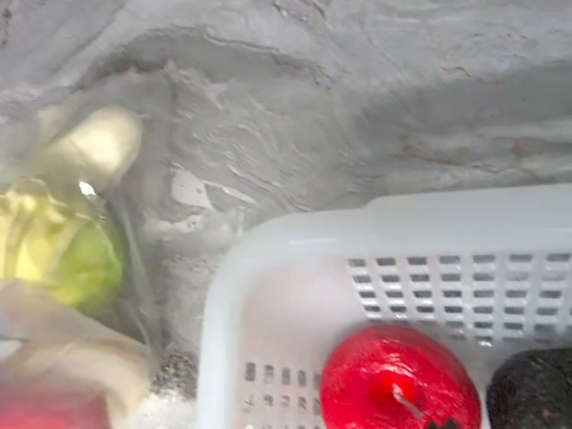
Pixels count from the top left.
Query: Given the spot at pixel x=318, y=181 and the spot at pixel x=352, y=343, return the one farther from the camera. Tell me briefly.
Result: That's the spot at pixel x=318, y=181.
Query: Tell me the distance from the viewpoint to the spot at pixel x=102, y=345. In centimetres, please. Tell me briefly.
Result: 26.8 cm, roughly.
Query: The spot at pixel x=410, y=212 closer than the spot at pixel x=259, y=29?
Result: Yep
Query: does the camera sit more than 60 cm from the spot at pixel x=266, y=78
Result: Nope
